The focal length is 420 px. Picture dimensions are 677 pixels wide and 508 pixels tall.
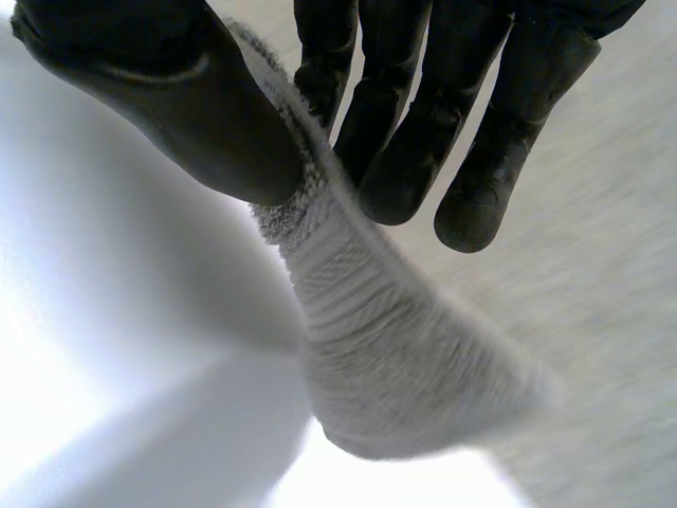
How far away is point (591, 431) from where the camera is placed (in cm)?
54.7

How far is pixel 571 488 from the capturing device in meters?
0.564

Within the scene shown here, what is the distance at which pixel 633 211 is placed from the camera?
505 millimetres

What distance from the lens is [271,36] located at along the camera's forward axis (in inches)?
27.23

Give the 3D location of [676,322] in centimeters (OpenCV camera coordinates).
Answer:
(41.3, 8.7, 49.8)

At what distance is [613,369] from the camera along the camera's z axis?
20.89 inches

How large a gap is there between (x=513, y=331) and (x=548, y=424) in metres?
0.136

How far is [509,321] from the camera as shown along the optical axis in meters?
0.577

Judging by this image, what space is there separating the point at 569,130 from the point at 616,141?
5.4 cm

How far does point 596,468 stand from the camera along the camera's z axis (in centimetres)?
54.9

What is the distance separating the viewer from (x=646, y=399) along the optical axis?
51.8cm

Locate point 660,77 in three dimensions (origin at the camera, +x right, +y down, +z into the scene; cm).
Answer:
(38.0, -20.2, 48.2)

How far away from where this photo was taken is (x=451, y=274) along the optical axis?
0.604 metres

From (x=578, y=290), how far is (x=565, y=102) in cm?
24.2

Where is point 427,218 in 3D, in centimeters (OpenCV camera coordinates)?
(13.6, -4.7, 61.2)

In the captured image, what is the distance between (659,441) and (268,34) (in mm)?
813

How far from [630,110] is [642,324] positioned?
262 mm
